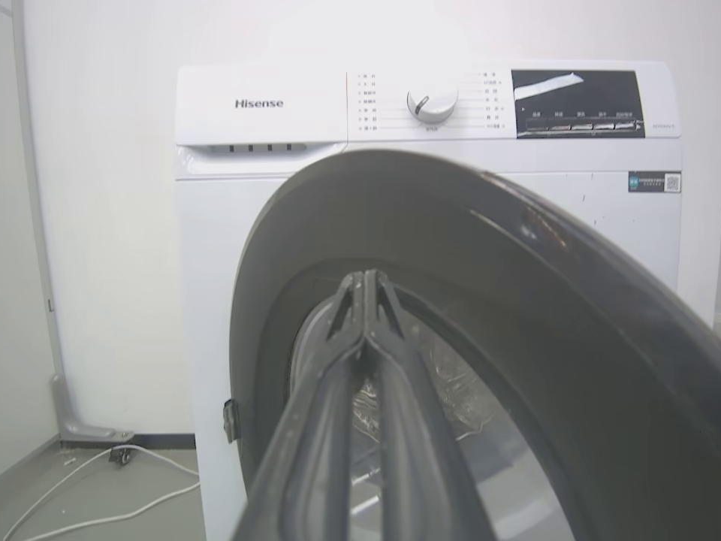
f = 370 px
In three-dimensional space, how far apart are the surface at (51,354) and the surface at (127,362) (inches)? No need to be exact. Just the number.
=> 9
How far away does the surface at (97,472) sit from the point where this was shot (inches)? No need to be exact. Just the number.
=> 41
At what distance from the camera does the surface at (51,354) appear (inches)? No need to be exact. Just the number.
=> 43
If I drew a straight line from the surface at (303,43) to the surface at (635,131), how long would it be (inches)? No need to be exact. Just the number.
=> 33
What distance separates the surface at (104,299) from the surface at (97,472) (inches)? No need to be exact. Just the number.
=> 19
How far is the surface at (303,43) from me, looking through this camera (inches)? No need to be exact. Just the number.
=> 38
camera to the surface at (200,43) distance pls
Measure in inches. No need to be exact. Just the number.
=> 38
